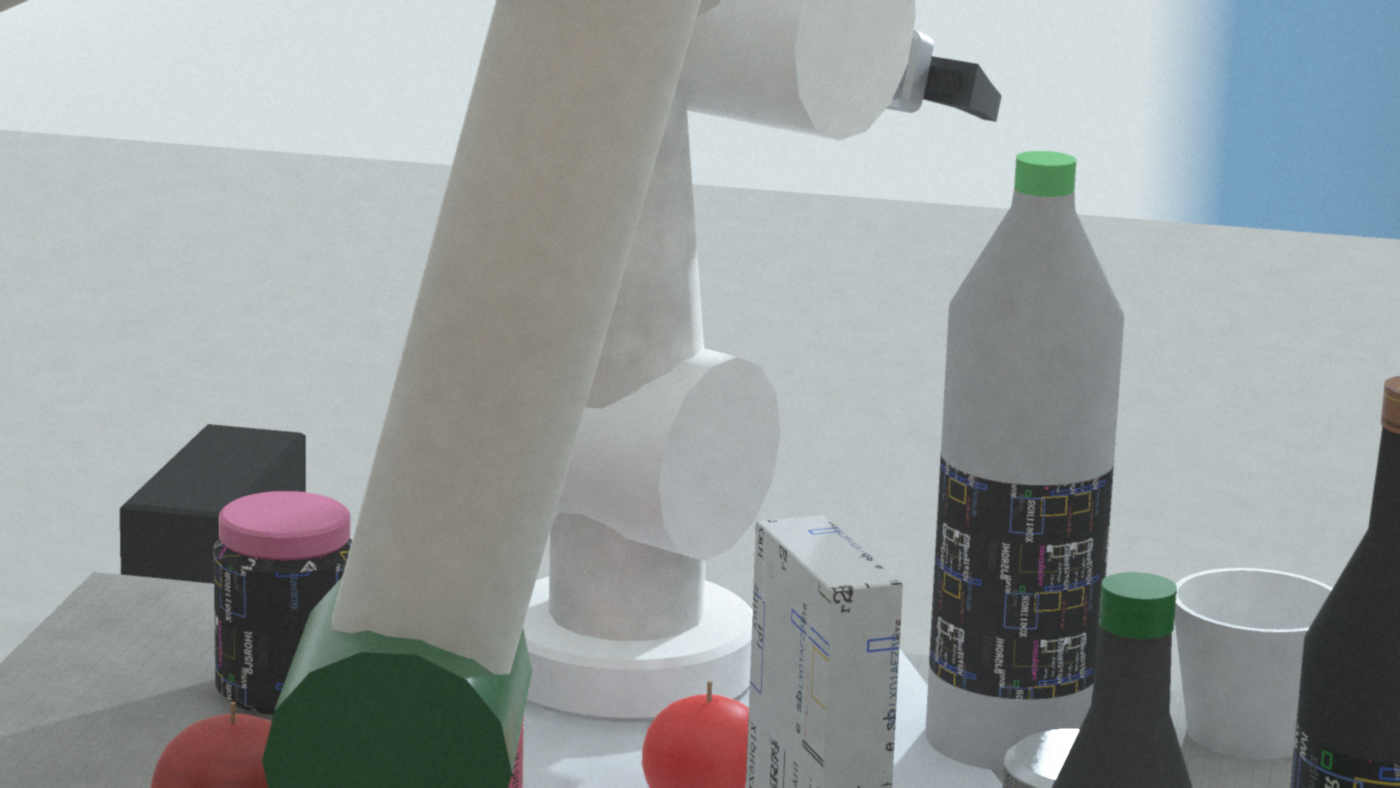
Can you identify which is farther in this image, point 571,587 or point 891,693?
point 571,587

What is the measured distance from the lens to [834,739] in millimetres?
1569

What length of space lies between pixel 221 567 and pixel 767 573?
1.147 ft

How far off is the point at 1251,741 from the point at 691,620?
0.985 ft

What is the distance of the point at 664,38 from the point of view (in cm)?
138.9

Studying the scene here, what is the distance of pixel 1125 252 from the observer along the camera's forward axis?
235.62 inches

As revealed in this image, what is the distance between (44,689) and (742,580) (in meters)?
2.608

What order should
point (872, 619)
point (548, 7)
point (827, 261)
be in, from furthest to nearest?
1. point (827, 261)
2. point (872, 619)
3. point (548, 7)

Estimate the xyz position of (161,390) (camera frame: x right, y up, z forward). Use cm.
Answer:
(-77.6, 0.5, 510.0)

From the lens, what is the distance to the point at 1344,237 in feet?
20.092

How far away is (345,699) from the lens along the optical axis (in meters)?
1.446

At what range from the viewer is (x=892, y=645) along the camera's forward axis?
5.134 ft

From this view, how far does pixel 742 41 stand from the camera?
1730 millimetres

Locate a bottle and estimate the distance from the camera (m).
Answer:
(1024,477), 1.755 m

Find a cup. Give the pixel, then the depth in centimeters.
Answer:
(1244, 657), 180.3 centimeters

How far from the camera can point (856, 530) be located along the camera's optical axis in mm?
4631

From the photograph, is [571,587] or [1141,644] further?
[571,587]

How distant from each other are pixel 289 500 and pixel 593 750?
8.27 inches

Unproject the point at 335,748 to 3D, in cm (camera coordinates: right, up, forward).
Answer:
(-15.0, -14.6, 145.3)
